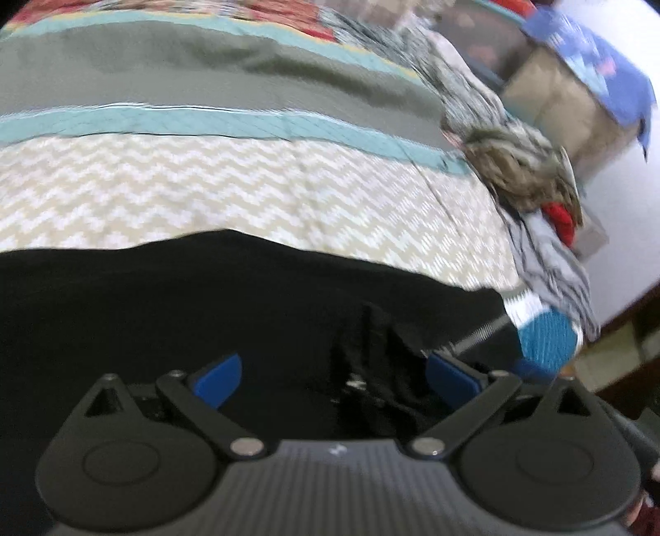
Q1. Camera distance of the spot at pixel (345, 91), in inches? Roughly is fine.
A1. 22 in

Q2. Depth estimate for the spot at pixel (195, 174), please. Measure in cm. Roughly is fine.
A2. 30 cm

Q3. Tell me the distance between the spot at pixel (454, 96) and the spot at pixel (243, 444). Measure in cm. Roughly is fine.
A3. 98 cm

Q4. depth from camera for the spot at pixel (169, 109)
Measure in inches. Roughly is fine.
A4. 14 in

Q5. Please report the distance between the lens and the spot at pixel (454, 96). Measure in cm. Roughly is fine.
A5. 75 cm

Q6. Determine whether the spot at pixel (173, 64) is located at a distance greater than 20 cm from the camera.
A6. yep

